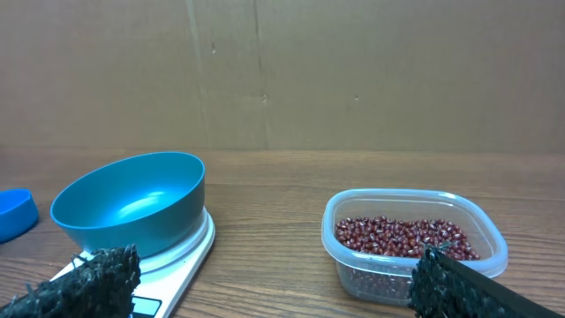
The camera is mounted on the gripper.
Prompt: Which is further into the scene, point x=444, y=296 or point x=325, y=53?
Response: point x=325, y=53

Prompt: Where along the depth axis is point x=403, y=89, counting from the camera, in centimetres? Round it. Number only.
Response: 54

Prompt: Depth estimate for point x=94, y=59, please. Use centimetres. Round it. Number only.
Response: 65

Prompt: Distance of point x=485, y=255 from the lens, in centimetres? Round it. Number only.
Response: 26

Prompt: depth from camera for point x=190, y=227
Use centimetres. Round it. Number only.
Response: 33

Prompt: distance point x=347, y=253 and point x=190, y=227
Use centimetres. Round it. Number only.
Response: 18

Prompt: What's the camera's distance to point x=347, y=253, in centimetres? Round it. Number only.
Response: 25

